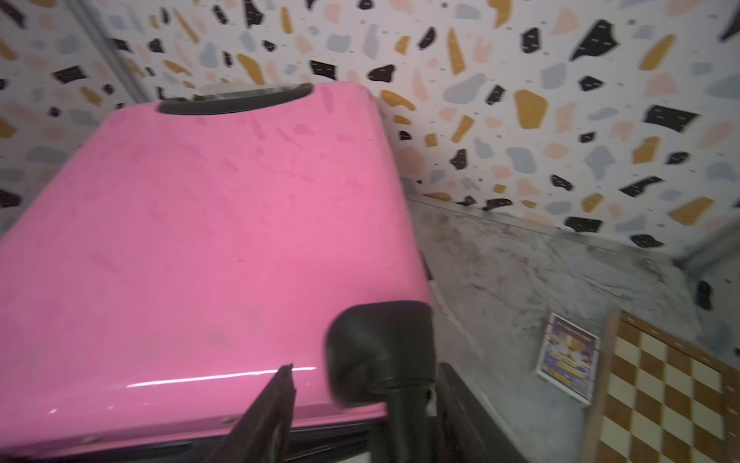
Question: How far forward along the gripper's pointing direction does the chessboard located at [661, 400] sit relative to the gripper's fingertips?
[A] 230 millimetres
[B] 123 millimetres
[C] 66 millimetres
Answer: [B]

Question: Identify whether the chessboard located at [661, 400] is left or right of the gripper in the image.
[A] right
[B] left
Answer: [A]

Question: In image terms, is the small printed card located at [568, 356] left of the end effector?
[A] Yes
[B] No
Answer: [B]

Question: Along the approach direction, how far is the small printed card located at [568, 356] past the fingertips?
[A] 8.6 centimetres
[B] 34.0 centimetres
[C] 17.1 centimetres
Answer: [C]

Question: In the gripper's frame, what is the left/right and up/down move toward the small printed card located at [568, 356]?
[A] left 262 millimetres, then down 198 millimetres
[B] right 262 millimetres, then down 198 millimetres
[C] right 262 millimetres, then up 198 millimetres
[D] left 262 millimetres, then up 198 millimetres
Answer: [B]

